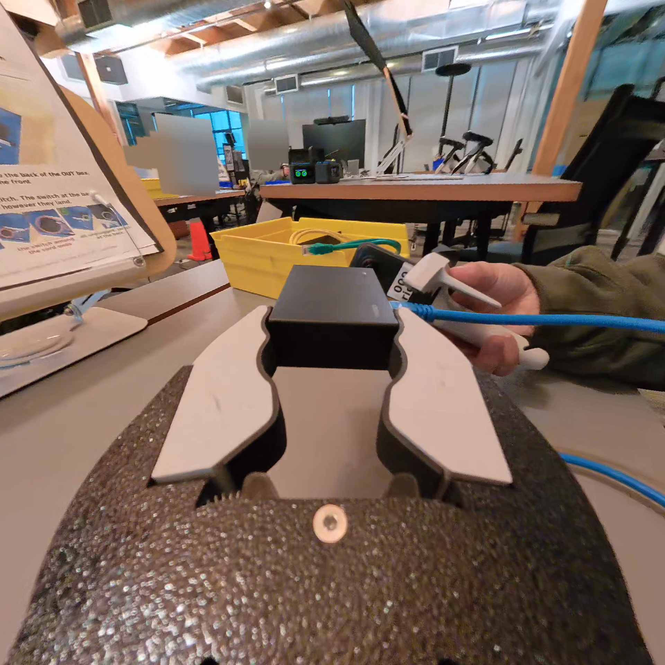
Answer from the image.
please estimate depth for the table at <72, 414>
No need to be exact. Approximately 263 mm
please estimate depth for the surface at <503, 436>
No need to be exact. Approximately 68 mm
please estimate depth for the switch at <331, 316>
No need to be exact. Approximately 113 mm
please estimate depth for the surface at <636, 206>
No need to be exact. Approximately 1273 mm
